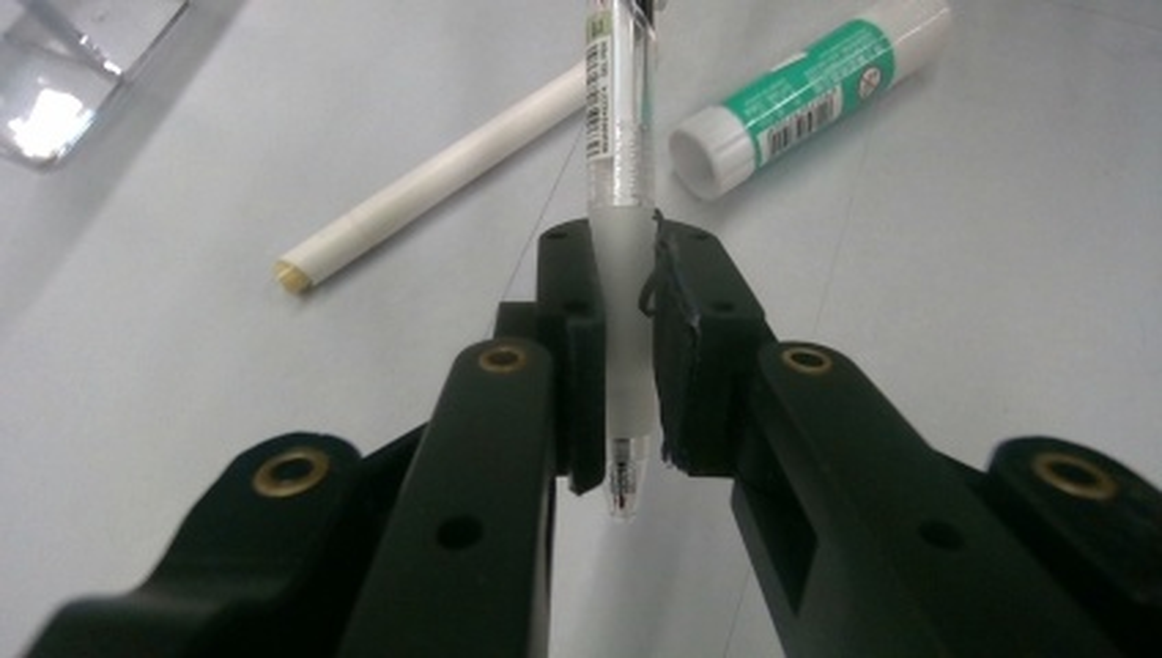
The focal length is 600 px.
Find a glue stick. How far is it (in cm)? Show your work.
Location: (853, 64)
Edges: (792, 58), (832, 121)
Size in the image = √((832 - 792)² + (121 - 58)²) = 75 px
True size ≈ 2.3 cm
Distance from the camera = focal length × true size / size in the image = 600 × 2.3 / 75 = 18.4 cm
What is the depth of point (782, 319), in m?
0.18
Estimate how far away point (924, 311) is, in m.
0.18
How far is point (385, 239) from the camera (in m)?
0.19
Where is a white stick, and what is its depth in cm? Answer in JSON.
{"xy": [382, 215], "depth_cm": 18.4}
